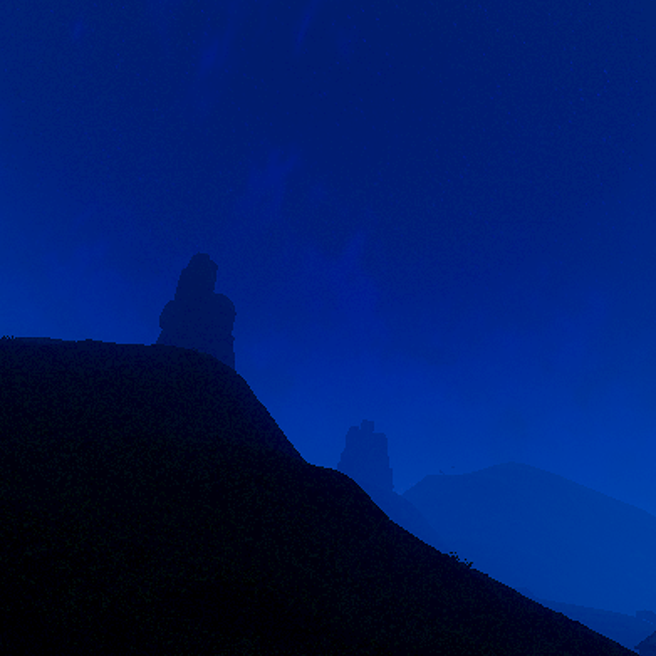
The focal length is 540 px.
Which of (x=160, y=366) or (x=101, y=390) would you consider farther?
(x=160, y=366)

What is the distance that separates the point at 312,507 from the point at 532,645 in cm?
1164

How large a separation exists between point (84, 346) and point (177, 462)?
24291mm

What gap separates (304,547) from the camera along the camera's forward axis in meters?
22.5

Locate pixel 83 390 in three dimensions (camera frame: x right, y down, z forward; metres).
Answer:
(-15.70, 4.03, 32.25)

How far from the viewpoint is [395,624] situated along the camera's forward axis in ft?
77.0

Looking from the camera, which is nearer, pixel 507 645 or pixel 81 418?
pixel 507 645

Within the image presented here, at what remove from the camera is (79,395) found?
3132 centimetres

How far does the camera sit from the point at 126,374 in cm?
3702

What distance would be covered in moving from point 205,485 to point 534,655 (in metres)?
16.4

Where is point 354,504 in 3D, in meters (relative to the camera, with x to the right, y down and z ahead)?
(1.30, 9.69, 28.97)

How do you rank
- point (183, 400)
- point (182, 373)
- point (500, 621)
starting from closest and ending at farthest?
point (500, 621) → point (183, 400) → point (182, 373)

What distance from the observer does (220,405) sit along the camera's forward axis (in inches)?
1594

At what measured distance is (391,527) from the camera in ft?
99.4

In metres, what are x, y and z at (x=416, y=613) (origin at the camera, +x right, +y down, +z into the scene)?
(3.95, 13.22, 24.53)

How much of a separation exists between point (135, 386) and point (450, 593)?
76.7 ft

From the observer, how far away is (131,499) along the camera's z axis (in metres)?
19.8

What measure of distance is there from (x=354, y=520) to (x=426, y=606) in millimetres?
5231

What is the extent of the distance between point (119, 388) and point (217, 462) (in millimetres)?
13467

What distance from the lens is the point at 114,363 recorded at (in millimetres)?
39707

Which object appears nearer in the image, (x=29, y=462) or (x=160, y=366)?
(x=29, y=462)

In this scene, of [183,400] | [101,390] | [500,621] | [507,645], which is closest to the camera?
[507,645]

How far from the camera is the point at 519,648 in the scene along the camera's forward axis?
24.6 m
